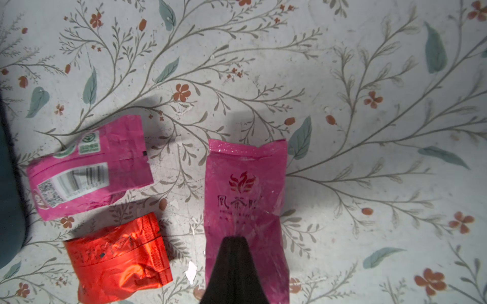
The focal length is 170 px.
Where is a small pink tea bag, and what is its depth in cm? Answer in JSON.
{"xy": [80, 178], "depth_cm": 10.5}
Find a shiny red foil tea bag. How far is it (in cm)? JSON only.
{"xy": [119, 258], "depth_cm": 13.3}
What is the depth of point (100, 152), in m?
0.112
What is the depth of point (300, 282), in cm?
14.2
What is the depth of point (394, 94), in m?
0.131
